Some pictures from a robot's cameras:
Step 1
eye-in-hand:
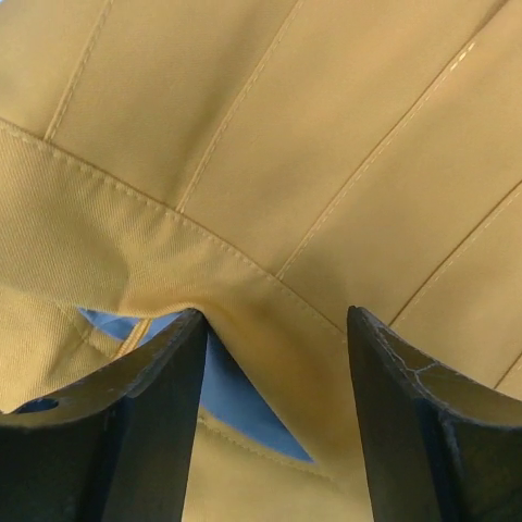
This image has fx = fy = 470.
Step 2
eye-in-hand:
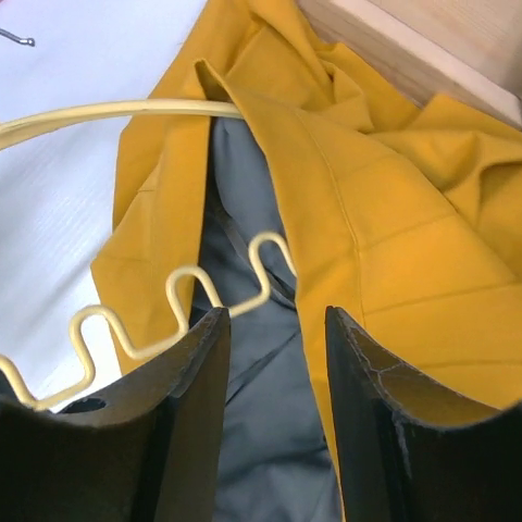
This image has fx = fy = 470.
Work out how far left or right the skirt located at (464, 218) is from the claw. right 0.113 meters
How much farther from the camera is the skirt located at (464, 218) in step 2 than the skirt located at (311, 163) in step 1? 0.130 meters
